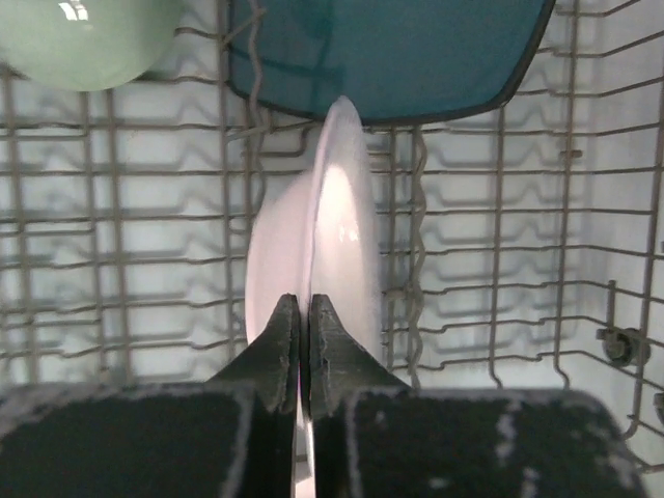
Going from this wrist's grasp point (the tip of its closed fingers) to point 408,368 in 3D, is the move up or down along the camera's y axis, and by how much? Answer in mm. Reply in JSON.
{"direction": "down", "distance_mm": 73}

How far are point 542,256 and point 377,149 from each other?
15.8 cm

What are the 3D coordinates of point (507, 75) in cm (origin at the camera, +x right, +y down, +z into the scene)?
(7.7, -7.6, 19.7)

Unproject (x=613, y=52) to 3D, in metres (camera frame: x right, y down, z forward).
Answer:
(0.210, -0.147, 0.338)

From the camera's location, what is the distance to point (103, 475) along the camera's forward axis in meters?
0.029

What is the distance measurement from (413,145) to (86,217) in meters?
0.226

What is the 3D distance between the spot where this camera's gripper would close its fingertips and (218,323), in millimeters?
176

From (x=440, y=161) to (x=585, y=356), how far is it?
0.210 m

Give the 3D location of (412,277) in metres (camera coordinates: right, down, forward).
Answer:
(0.059, 0.021, 0.331)

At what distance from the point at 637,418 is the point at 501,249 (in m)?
0.151

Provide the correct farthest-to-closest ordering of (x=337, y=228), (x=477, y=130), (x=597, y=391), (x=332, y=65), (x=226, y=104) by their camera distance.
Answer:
1. (x=597, y=391)
2. (x=477, y=130)
3. (x=226, y=104)
4. (x=332, y=65)
5. (x=337, y=228)

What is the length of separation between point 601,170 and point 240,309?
294mm

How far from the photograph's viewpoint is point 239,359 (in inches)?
3.53

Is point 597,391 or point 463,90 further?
point 597,391

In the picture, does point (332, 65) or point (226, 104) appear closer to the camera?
point (332, 65)

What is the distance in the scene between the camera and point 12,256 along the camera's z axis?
0.272 m

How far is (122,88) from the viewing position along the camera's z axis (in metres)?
0.275

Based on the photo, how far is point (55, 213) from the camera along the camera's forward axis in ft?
0.903

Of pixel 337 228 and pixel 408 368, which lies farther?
pixel 408 368

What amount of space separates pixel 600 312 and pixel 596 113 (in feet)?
0.528

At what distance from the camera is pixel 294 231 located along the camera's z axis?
14.5 cm

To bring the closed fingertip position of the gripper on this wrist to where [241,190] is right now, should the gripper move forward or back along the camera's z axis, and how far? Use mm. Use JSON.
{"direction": "forward", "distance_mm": 149}

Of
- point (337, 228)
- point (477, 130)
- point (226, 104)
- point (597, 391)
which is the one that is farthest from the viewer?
point (597, 391)

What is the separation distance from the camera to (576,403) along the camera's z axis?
3.3 centimetres

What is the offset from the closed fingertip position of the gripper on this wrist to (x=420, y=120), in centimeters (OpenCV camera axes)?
(5.1, -8.0, 6.9)

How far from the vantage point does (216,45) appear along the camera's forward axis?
0.284 m

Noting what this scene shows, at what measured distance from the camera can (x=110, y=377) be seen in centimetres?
29.5
